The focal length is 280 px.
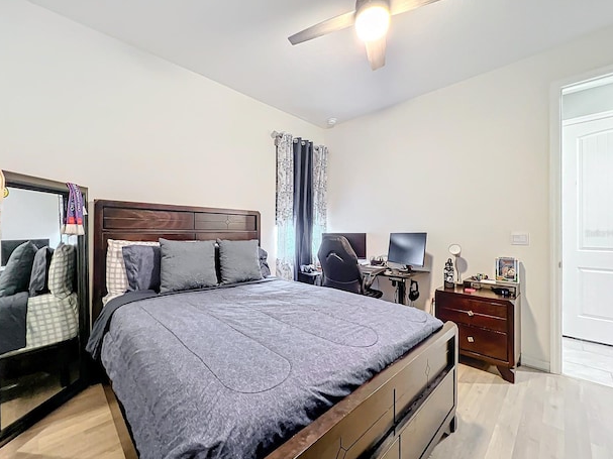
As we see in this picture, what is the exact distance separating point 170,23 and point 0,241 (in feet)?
6.18

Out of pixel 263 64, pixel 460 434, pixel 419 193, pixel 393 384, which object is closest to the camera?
pixel 393 384

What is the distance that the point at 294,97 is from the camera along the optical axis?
3309 mm

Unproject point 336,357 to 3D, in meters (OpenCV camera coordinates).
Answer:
(0.12, 0.50, 1.09)

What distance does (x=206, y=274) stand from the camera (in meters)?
2.29

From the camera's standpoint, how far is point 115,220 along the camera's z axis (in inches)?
90.2

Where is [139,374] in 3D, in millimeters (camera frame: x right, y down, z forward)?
(-643, 560, 1062)

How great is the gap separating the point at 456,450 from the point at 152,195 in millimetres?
2904

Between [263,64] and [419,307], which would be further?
[419,307]

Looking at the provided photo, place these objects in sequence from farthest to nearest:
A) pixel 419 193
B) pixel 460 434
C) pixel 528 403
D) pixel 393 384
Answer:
pixel 419 193
pixel 528 403
pixel 460 434
pixel 393 384

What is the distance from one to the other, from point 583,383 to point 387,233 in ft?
6.92

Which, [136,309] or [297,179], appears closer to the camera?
[136,309]

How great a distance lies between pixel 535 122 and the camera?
256cm

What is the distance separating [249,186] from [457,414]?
284 cm

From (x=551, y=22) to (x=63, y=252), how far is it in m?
3.97

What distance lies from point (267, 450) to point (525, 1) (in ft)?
9.55

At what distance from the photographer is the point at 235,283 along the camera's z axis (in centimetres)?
247

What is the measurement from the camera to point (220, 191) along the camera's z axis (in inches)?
122

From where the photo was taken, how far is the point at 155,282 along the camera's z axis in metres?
2.18

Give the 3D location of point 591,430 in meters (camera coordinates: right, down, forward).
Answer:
(1.71, 1.21, 1.72)

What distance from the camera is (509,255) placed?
2.69 m

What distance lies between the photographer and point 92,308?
2.24m
